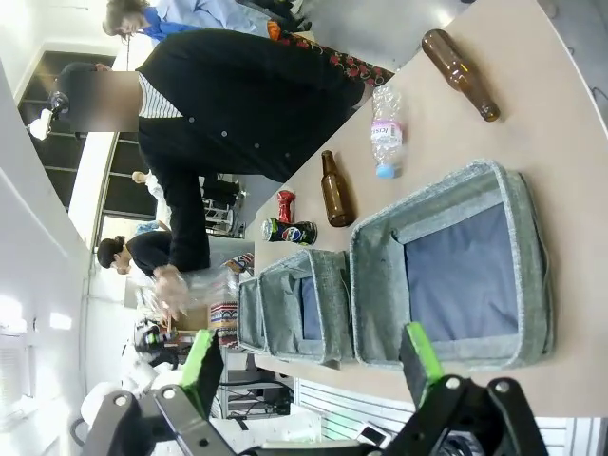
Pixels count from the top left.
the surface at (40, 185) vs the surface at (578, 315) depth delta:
2370 mm
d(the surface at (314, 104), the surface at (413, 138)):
451 mm
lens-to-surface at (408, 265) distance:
530 mm
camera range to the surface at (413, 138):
553 mm
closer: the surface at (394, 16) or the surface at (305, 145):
The surface at (305, 145)
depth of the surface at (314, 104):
924 mm
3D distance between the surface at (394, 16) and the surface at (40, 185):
3425 mm
